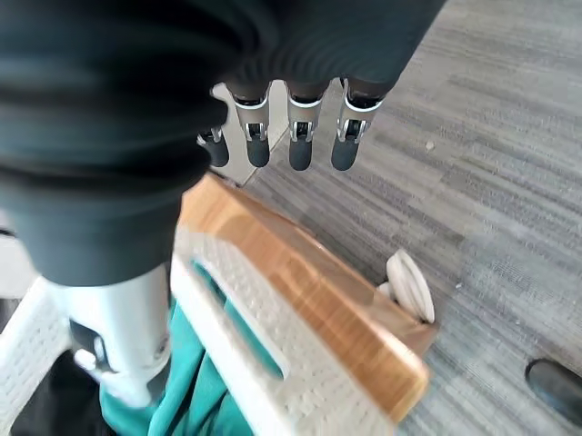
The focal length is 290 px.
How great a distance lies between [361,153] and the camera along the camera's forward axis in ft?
2.46

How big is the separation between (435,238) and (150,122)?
0.67m

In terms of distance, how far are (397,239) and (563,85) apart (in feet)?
1.41

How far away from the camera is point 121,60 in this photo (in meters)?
0.04

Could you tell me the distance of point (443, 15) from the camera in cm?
71.7

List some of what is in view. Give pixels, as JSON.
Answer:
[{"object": "wooden stand", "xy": [318, 300]}]

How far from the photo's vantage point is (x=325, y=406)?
19.9cm

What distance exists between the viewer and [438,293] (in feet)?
1.90

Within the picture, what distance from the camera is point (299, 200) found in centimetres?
82.1

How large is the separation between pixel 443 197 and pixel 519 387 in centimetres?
37.0

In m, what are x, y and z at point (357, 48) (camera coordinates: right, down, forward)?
(0.018, -0.041, 0.064)

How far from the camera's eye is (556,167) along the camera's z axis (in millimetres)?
530

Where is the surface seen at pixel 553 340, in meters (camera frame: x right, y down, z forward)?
(0.468, 0.184, 0.478)

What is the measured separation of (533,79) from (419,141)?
23.5 cm

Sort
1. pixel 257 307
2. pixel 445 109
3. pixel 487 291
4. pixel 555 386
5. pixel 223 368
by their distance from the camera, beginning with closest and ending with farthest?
pixel 223 368
pixel 257 307
pixel 555 386
pixel 487 291
pixel 445 109

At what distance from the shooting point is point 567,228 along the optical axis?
1.644 feet

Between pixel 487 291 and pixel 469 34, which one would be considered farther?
pixel 469 34

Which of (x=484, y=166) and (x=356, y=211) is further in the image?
(x=356, y=211)
